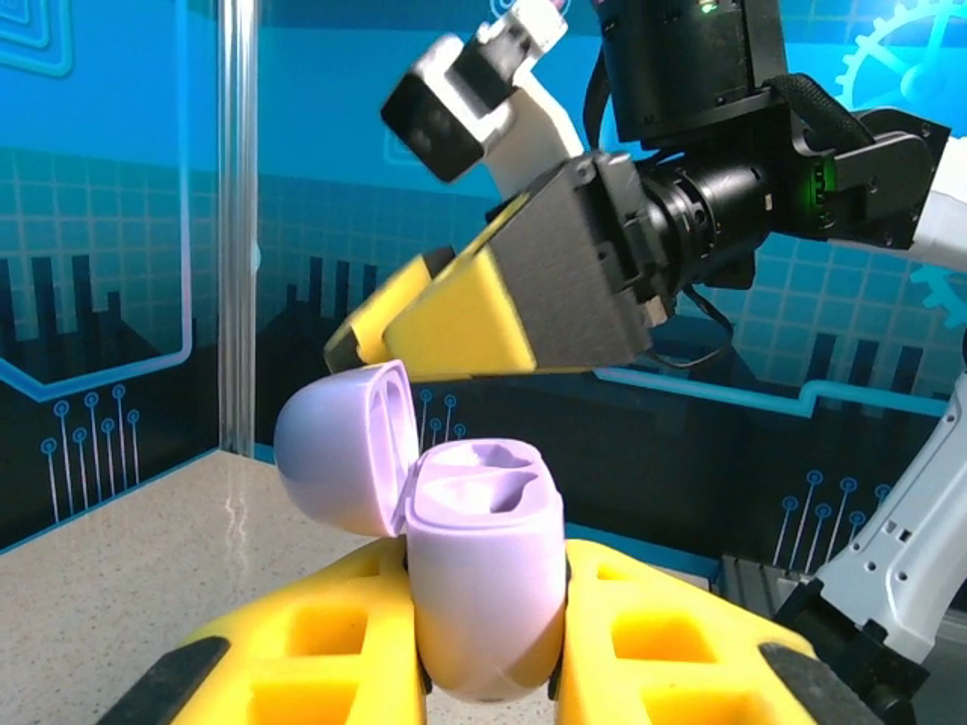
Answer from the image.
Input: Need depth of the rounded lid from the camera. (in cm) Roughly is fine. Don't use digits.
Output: eight centimetres
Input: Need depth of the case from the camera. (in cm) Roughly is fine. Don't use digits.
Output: seven centimetres
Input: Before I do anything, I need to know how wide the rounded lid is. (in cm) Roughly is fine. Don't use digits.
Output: two centimetres
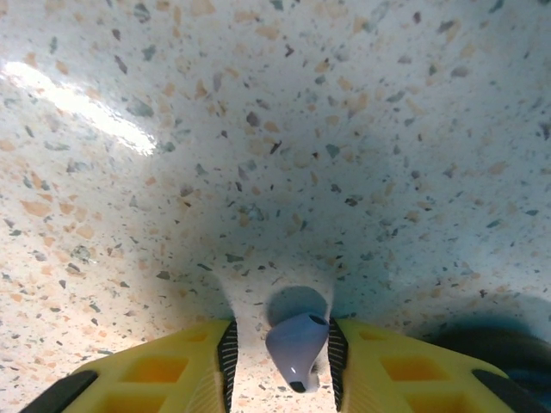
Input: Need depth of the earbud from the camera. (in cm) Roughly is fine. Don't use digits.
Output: eight centimetres
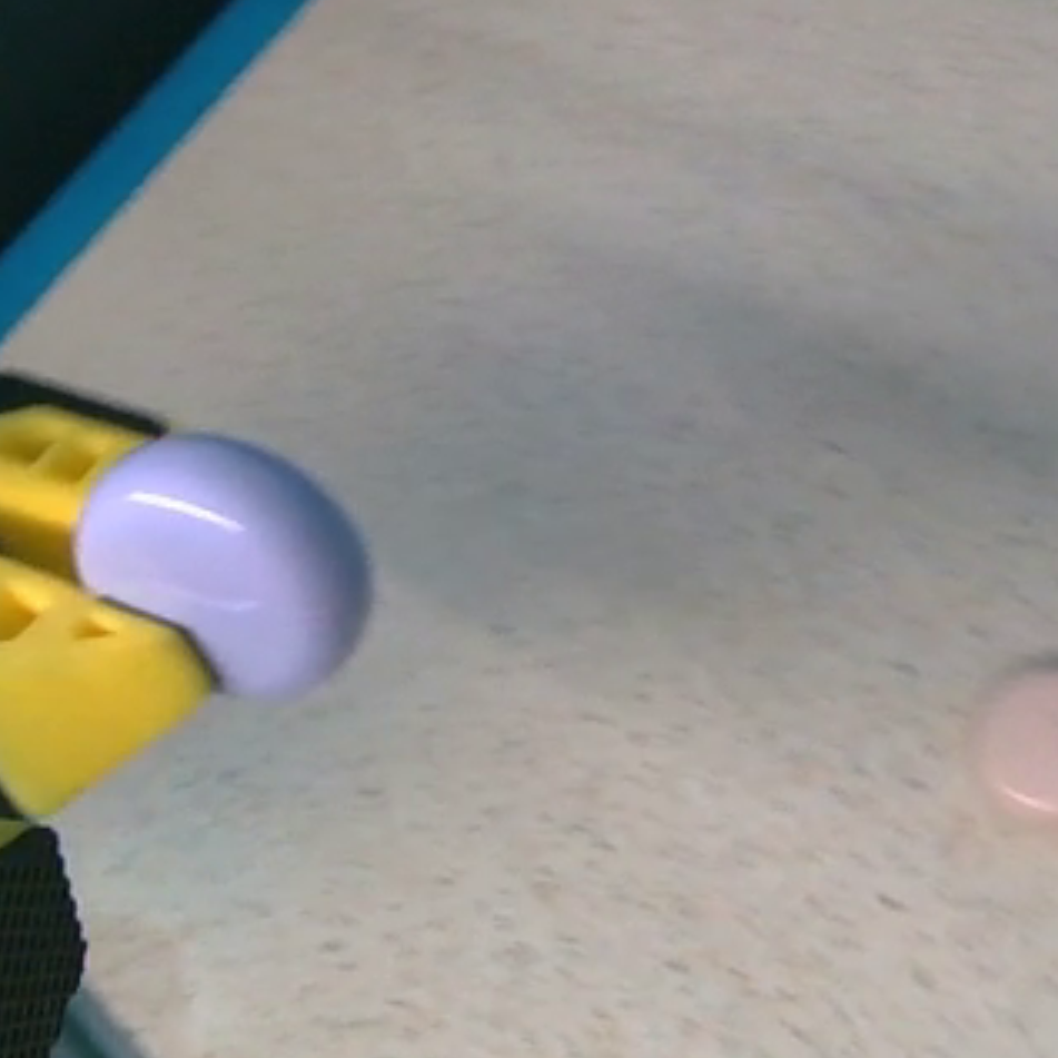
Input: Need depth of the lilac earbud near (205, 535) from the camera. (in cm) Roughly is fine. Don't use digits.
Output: twenty centimetres
